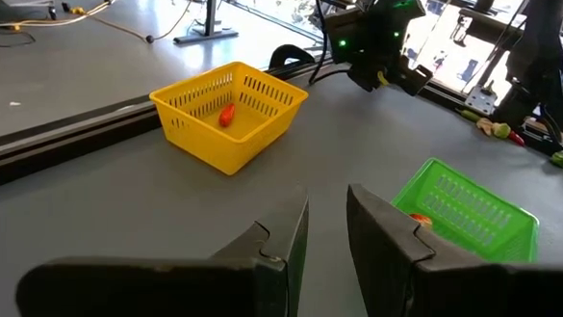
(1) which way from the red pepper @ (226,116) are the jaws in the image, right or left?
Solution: Right
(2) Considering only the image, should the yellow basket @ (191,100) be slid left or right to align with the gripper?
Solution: Right
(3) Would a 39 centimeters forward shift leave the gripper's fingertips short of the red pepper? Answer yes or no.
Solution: No
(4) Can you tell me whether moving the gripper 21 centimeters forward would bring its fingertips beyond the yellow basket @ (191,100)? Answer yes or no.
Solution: No
